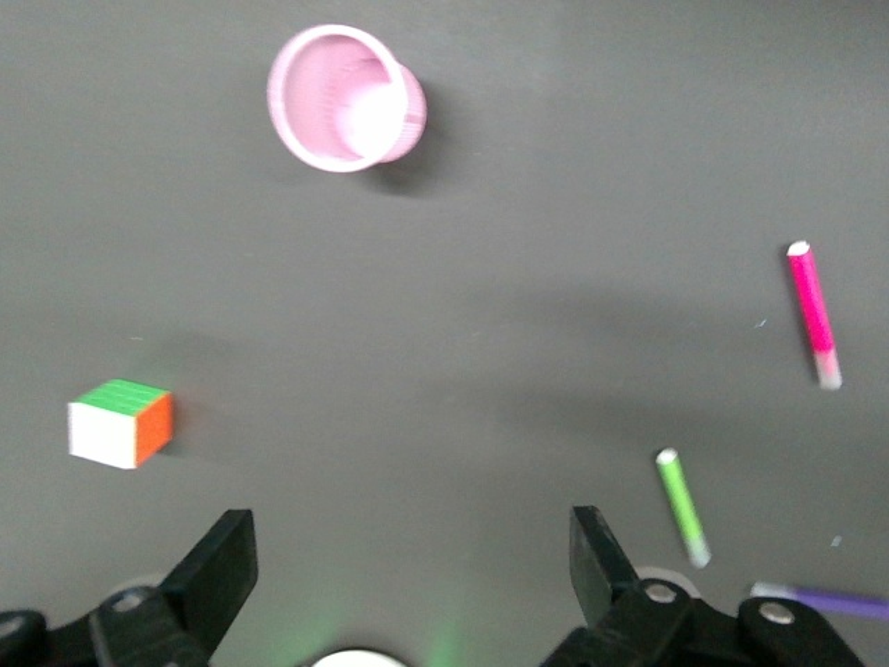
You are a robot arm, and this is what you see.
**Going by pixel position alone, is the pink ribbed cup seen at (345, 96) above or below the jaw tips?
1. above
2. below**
1

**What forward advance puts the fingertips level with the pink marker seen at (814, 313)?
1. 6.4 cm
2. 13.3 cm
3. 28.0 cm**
3

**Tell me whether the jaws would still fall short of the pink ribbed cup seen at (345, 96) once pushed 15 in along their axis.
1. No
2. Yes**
1

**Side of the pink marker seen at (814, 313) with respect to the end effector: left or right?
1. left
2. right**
2

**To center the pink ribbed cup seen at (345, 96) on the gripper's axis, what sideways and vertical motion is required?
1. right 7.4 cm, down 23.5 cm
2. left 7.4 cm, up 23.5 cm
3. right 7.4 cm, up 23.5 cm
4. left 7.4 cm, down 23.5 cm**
2

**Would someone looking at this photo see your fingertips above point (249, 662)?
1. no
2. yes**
2

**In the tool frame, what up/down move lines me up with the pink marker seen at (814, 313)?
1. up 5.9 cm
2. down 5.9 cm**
1

